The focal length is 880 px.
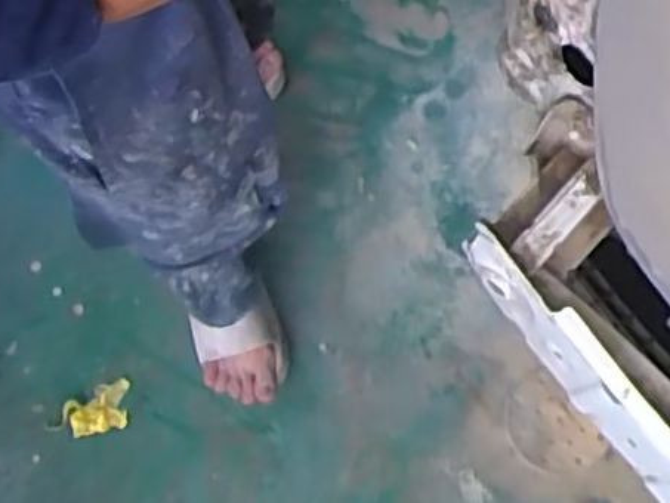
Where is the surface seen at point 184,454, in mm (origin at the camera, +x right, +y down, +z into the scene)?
(-201, 271, 1175)

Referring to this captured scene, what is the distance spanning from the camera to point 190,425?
1184 mm

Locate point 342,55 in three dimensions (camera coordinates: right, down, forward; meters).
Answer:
(0.011, -0.294, 1.323)

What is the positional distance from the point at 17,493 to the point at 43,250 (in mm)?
327

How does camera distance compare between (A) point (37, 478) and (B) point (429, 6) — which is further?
(B) point (429, 6)

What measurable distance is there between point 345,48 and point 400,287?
373 mm

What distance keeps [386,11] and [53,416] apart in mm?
761

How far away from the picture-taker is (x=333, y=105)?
129.6 centimetres

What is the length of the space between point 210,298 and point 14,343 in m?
0.362

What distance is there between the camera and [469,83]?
4.333 feet

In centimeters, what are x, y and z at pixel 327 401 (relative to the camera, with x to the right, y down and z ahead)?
(-1.0, 20.5, 120.4)

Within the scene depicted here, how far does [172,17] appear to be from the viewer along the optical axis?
19.08 inches

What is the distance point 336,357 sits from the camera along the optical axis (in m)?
1.216

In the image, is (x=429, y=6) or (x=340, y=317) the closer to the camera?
(x=340, y=317)

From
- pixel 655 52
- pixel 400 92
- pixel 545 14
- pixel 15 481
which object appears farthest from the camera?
pixel 400 92

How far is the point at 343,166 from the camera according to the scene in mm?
1285

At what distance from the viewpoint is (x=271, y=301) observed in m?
1.202

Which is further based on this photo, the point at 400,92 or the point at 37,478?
the point at 400,92

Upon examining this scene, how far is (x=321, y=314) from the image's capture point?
48.16 inches

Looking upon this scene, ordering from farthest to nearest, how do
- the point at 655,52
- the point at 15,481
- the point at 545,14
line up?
the point at 15,481 > the point at 545,14 > the point at 655,52

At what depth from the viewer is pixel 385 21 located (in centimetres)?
134.3

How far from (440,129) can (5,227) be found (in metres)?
0.641

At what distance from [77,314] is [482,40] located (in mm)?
720
